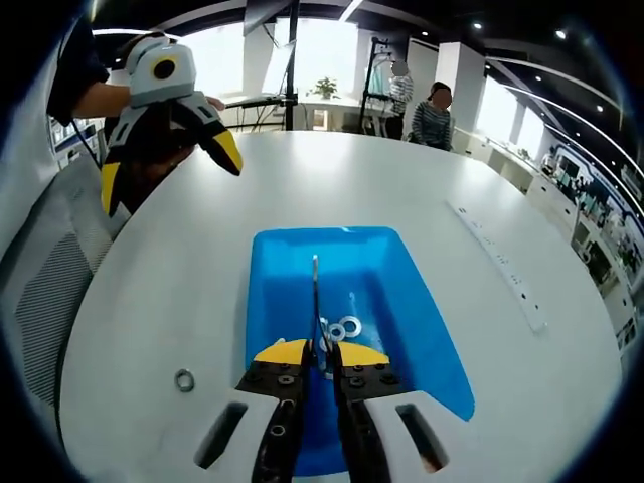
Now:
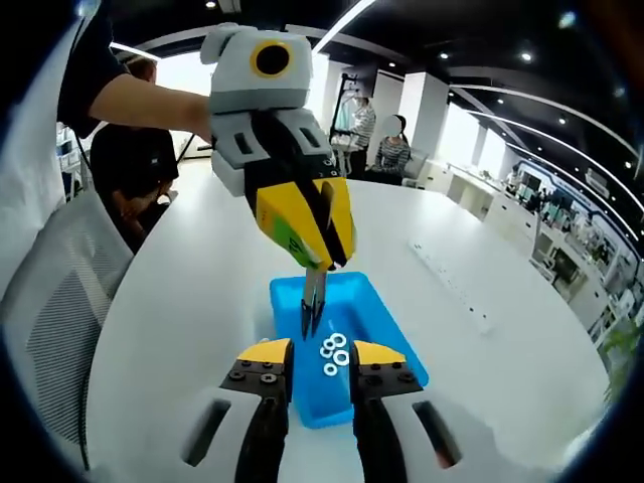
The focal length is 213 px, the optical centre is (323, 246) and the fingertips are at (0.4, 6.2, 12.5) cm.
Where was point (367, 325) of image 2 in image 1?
[392, 301]
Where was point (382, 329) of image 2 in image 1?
[413, 306]
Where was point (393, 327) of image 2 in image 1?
[429, 304]
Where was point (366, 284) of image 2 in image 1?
[397, 244]
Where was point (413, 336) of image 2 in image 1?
[452, 317]
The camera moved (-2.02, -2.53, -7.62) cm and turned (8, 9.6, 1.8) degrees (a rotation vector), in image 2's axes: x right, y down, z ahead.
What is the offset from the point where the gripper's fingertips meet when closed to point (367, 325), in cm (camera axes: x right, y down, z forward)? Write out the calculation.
Same point in image 1: (392, 301)
Lens distortion: small
Corrected for the turn = (392, 301) rotated by (-8, -9.6, -1.8) degrees = (359, 330)
Parallax in x = 359 - 367 = -8 px, too small to triangulate
Estimated depth ≈ 25.2 cm
Right of the camera ≈ 5.6 cm
Down from the camera ≈ 10.0 cm
Offset = (right, down, depth) - fingertips = (5.6, 10.0, 25.2) - (0.4, 6.2, 12.5) = (5.2, 3.8, 12.7) cm
Between the fingers? no
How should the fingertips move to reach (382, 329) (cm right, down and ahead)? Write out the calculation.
Same point in image 1: (413, 306)
Lens distortion: too large to triangulate
Estimated depth ≈ 22.4 cm
Right of the camera ≈ 6.8 cm
Down from the camera ≈ 9.5 cm
Offset = (right, down, depth) - fingertips = (6.8, 9.5, 22.4) - (0.4, 6.2, 12.5) = (6.4, 3.3, 9.9) cm
Between the fingers? no
